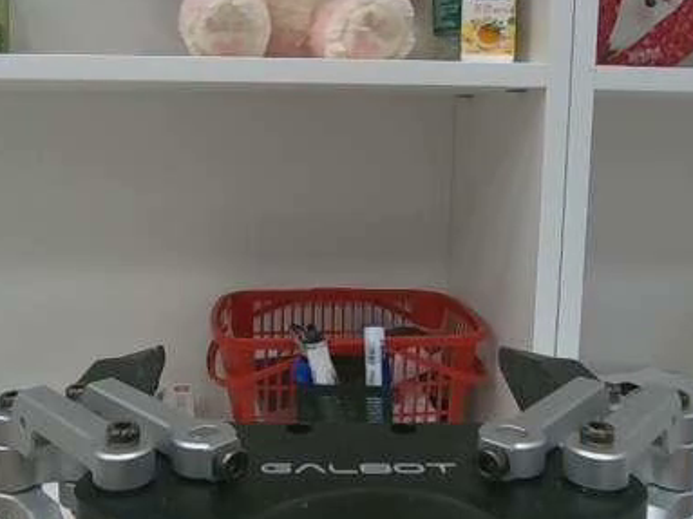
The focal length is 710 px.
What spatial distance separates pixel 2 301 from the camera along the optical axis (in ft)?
2.421

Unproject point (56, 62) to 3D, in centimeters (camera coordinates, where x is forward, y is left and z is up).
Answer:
(47.8, 20.5, 13.9)

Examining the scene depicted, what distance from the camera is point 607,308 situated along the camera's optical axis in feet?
2.739

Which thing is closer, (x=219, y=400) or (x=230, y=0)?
(x=230, y=0)

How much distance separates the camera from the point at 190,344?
2.546 feet

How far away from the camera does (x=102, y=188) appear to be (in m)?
0.730

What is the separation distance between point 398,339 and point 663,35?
0.407m

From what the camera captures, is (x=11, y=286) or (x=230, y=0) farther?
(x=11, y=286)

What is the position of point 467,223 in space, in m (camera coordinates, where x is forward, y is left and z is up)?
(0.731, -0.122, 0.038)

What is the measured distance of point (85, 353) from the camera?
0.762 meters

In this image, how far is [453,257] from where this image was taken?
784 millimetres

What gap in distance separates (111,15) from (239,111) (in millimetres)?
164

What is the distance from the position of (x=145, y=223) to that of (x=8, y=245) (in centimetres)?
14.7

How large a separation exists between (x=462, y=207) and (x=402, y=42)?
24.4cm

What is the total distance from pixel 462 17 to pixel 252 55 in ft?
0.552

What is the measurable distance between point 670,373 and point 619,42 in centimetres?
39.5

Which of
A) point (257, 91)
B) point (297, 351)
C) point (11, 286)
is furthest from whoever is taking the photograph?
point (11, 286)

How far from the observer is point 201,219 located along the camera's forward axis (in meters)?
0.751

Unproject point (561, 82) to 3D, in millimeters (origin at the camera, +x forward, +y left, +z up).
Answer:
(534, -161, 134)

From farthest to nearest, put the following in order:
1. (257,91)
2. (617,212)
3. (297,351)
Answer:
1. (617,212)
2. (257,91)
3. (297,351)

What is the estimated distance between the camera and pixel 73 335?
2.479 ft

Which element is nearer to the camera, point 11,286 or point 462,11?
point 462,11

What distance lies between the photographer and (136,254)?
748mm
